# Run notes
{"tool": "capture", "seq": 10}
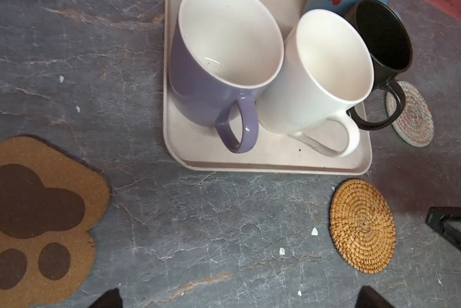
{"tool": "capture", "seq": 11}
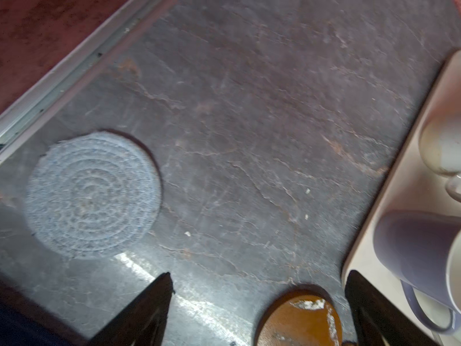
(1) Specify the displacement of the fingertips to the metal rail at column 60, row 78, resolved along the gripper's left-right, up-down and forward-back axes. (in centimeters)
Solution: 18.1cm left / 7.9cm up / 13.7cm forward.
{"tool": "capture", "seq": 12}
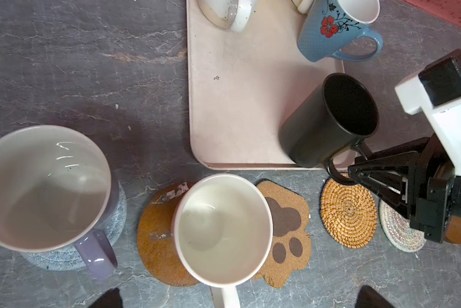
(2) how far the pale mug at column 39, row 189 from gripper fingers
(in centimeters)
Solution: 24.0cm.
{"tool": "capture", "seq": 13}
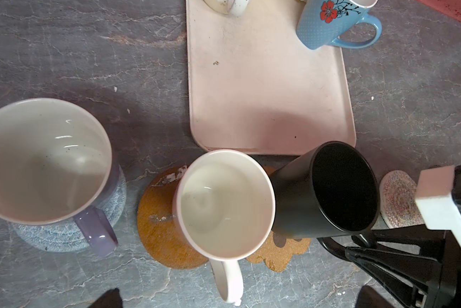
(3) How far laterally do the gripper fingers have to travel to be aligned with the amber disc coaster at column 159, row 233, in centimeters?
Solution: 8.4cm left.
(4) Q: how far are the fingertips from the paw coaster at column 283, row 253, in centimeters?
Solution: 23.2cm.
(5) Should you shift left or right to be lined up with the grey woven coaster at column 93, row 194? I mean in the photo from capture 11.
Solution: Left.
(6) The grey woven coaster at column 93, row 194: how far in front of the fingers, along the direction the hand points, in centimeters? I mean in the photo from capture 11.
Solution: 8.9cm.
